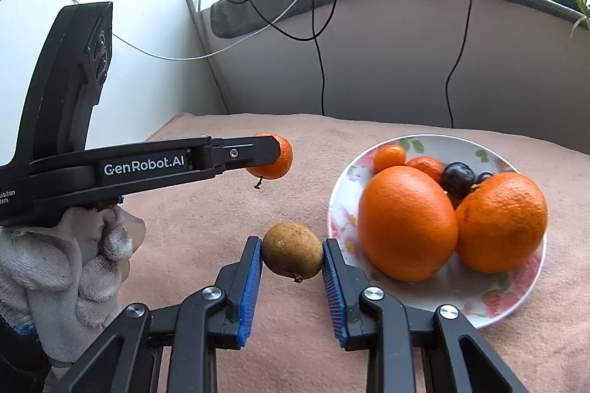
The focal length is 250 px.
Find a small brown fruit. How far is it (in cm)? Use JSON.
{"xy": [292, 252], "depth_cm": 10.7}
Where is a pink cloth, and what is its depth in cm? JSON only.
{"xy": [290, 392], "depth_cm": 11.7}
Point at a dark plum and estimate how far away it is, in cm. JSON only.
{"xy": [458, 178], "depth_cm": 15.4}
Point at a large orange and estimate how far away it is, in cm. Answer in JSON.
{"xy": [407, 225], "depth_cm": 12.5}
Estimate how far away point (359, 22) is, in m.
0.341
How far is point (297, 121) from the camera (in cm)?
34.1
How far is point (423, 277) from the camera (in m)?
0.129
